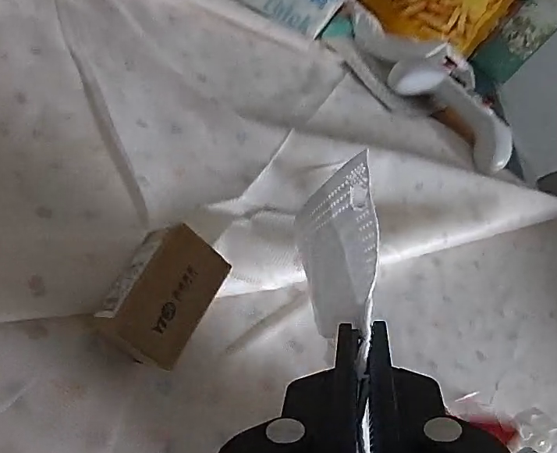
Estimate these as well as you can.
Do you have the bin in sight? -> no
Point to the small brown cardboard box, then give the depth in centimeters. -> 161,294, 15.6 cm
